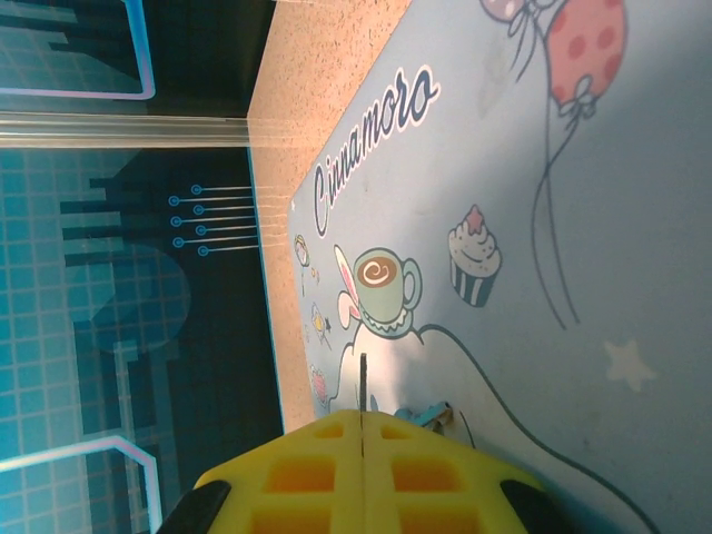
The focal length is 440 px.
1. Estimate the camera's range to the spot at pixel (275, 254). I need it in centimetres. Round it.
62 centimetres.
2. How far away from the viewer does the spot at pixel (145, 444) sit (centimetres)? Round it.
69 centimetres.
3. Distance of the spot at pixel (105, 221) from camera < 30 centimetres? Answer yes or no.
No.
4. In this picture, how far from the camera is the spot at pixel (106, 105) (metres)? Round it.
0.68 metres.
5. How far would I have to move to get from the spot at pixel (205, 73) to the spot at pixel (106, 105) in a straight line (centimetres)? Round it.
18 centimetres.
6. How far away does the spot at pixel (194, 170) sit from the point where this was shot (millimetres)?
772 millimetres.
